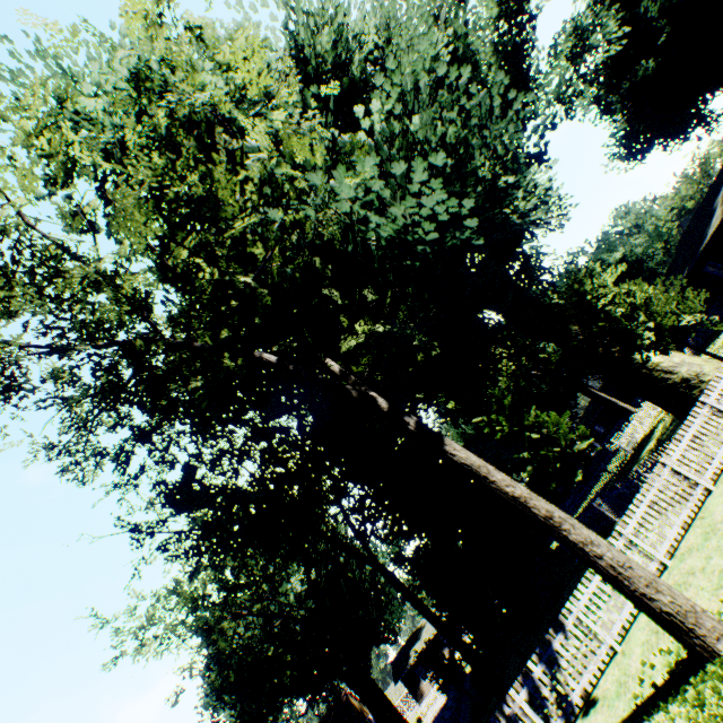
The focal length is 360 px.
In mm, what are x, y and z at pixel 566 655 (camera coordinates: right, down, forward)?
(5074, 7282, 8945)

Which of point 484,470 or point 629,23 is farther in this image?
point 629,23

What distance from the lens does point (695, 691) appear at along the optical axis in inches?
213

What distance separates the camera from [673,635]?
5.86 m

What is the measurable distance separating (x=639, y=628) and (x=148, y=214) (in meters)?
14.4

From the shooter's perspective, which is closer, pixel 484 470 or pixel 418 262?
pixel 484 470

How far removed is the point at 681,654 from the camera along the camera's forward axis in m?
6.41

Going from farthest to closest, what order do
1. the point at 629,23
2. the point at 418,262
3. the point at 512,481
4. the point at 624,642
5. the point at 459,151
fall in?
the point at 629,23, the point at 459,151, the point at 418,262, the point at 624,642, the point at 512,481

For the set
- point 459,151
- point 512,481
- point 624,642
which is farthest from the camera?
point 459,151

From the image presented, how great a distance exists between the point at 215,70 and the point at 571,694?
28.5 m

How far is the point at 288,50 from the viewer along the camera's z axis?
950 inches

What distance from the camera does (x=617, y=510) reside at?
17203 mm

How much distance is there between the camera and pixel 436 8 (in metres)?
25.2

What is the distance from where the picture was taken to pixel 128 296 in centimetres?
971

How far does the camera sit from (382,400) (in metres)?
9.30

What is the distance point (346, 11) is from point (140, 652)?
144 feet

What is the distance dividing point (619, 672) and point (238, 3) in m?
34.6

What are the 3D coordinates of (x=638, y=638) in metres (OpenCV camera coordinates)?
(6.30, 6.30, 8.21)

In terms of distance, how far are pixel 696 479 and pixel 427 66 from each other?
57.6ft

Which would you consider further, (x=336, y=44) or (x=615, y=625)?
(x=336, y=44)

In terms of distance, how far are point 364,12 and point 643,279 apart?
58.3 meters

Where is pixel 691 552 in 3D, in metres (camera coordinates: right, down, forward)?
(7.88, 4.56, 8.62)

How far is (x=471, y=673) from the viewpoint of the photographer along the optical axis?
107ft
